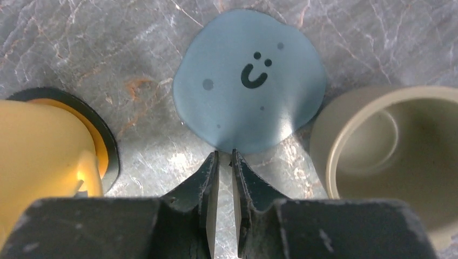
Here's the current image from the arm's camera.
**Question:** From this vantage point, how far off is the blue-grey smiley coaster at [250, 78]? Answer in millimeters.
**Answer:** 138mm

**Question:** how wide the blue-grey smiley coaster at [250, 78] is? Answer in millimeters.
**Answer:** 86mm

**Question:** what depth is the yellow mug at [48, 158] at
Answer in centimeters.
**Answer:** 11.5cm

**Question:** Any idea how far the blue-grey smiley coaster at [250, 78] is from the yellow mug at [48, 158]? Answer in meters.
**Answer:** 0.114m

